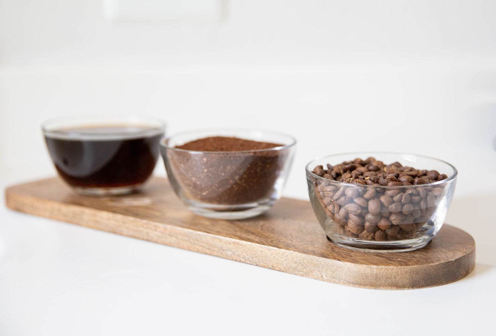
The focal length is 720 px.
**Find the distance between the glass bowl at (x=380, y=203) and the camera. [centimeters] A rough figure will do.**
46 centimeters.

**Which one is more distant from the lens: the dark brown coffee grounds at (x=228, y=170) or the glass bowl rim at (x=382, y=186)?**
The dark brown coffee grounds.

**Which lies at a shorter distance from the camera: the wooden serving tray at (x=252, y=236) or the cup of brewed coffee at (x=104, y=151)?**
The wooden serving tray.

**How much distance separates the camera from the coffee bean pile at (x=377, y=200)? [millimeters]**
459 millimeters.

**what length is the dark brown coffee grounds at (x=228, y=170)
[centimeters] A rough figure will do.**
8 centimeters.

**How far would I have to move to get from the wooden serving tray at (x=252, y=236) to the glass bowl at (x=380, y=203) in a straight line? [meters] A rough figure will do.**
0.10 meters.

